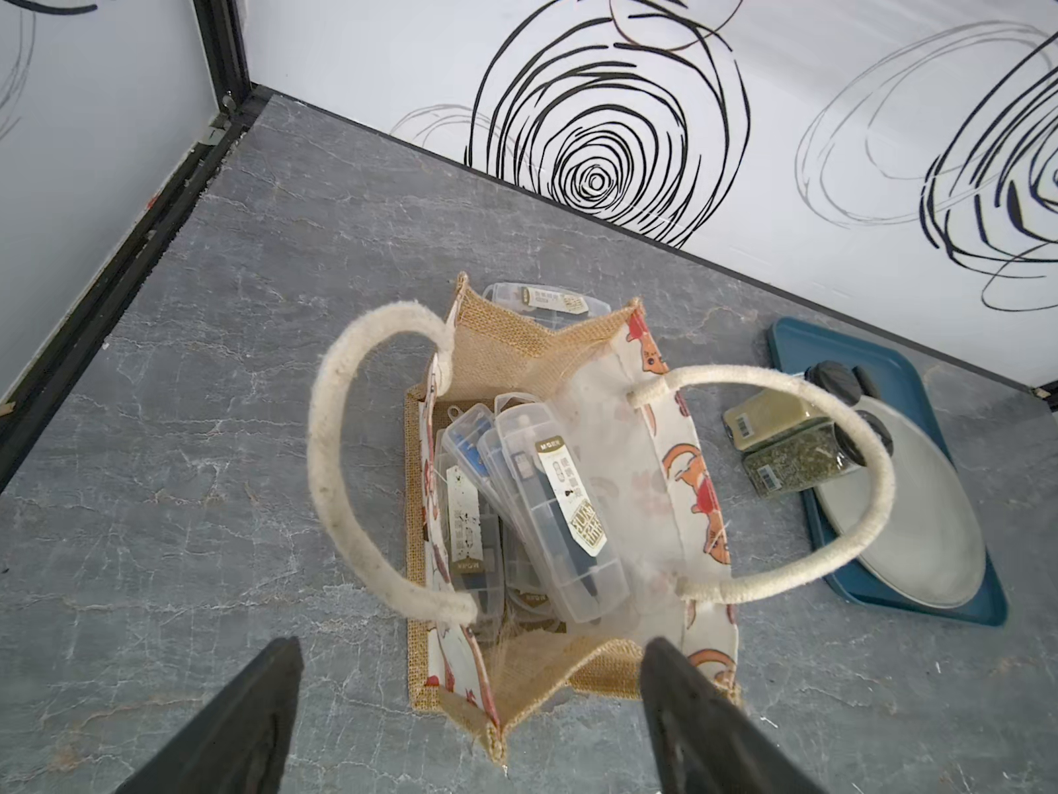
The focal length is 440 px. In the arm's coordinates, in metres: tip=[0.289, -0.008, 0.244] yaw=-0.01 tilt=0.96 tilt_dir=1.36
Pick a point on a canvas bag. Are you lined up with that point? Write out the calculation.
Canvas bag: at (592, 368)
Going straight down, the gripper lands at: (375, 644)
Gap right in the picture ≈ 0.124 m
Gap up in the picture ≈ 0.161 m
Picture right, in the arm's axes = (cos(yaw), sin(yaw)) = (cos(-0.01), sin(-0.01)) = (1.000, -0.010)
Picture up, in the arm's axes = (-sin(yaw), cos(yaw)) = (0.010, 1.000)
Move = gap right × picture right + gap up × picture up = 0.124 × (1.000, -0.010) + 0.161 × (0.010, 1.000) = (0.126, 0.160) m
Target = tip + move = (0.289, -0.008) + (0.126, 0.160) = (0.415, 0.152) m
Distance to move = √(0.126² + 0.160²) = 0.204 m
Lined up (within 0.02 m)? 0.204 ≥ 0.02, so no
